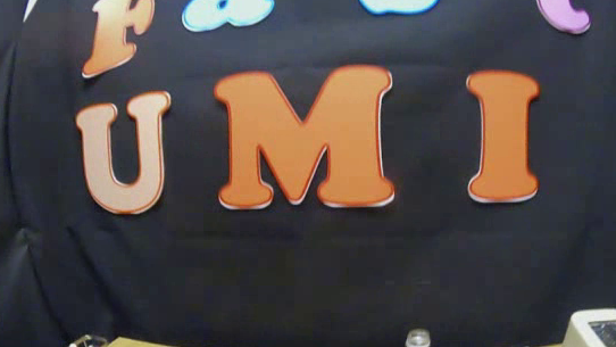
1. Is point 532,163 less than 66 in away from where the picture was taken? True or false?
True
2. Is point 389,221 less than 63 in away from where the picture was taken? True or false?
True
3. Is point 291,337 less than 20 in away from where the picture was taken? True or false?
False
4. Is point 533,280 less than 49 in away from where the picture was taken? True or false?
True
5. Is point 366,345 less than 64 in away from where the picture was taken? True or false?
True
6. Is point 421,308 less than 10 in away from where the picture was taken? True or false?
False
